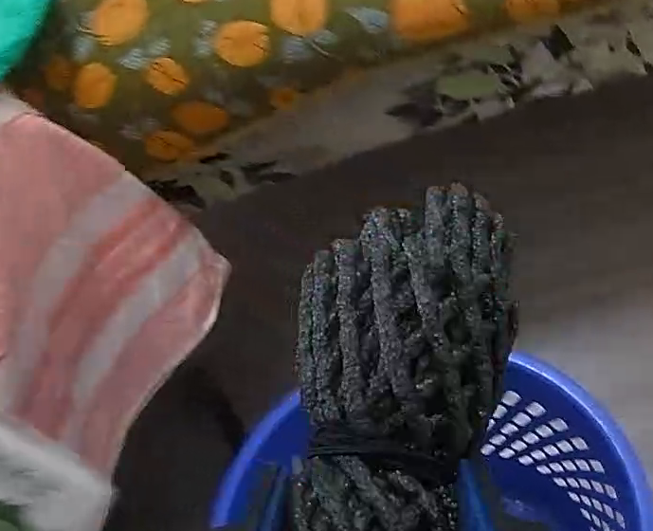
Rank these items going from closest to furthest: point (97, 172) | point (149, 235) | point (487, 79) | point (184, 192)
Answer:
point (97, 172)
point (149, 235)
point (487, 79)
point (184, 192)

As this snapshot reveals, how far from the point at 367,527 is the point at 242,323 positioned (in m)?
0.647

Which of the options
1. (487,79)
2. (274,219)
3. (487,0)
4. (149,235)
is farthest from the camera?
(274,219)

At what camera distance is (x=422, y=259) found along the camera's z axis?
12.2cm

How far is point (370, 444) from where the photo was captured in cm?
11.0

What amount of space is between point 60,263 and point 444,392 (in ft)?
1.012

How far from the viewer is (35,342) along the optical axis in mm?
293

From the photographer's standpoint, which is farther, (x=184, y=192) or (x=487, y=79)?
(x=184, y=192)

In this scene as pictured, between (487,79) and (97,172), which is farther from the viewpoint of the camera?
(487,79)

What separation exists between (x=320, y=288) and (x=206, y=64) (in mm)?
330

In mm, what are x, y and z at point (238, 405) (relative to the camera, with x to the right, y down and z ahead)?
(-104, 161, 665)

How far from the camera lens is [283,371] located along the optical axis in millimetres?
669

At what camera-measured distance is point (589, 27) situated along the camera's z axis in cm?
46.8

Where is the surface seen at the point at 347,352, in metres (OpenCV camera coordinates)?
(0.004, 0.018, 0.119)

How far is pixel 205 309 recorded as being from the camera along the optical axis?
0.491 metres

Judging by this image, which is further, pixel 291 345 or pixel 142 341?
pixel 291 345

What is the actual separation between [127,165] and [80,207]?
3.87 inches

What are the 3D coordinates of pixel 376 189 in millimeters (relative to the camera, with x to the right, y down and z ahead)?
(66, -103, 776)

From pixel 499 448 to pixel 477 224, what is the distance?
30.6 cm

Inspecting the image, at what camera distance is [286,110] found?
0.449 metres

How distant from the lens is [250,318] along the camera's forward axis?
0.733 meters

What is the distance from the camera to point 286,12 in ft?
1.269

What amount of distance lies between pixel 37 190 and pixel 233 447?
0.406 meters
